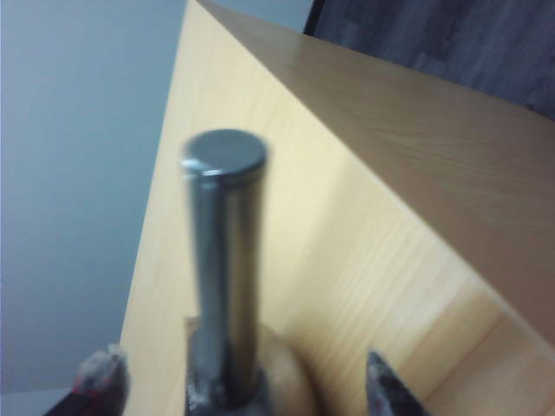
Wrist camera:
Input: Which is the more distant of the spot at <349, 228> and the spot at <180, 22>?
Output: the spot at <180, 22>
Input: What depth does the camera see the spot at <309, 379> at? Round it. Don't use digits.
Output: nineteen centimetres
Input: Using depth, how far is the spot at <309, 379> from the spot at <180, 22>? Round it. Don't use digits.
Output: one hundred fifty-four centimetres
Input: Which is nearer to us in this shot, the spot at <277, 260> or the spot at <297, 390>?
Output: the spot at <297, 390>
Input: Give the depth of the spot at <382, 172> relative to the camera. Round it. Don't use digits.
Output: seventeen centimetres
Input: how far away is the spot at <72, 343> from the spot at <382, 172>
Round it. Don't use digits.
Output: two hundred forty-three centimetres
